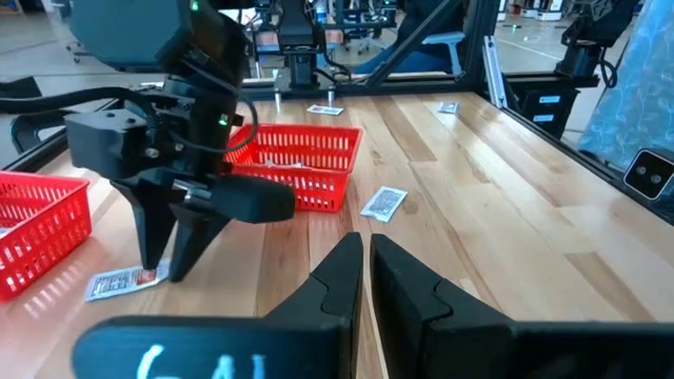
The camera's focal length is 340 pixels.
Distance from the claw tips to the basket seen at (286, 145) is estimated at fourteen inches.
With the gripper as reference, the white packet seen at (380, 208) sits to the right.
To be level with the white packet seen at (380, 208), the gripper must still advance ten inches.
